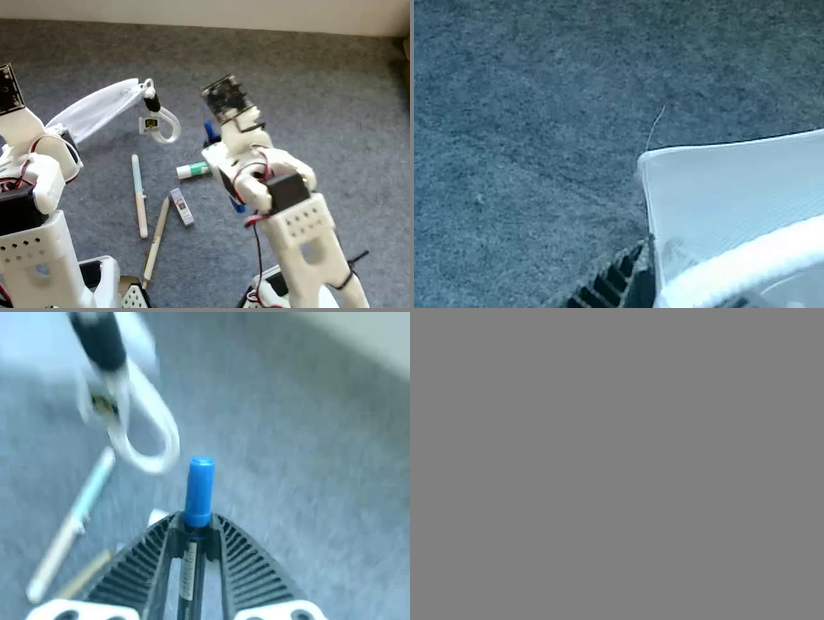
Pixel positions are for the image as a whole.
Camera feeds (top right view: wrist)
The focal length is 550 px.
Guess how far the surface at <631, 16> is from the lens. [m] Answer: 0.387 m
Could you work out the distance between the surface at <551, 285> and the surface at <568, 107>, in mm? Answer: 113 mm
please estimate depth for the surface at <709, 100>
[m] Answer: 0.356 m
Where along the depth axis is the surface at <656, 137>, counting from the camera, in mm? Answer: 345 mm
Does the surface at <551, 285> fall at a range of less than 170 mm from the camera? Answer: no
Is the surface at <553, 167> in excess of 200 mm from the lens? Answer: yes
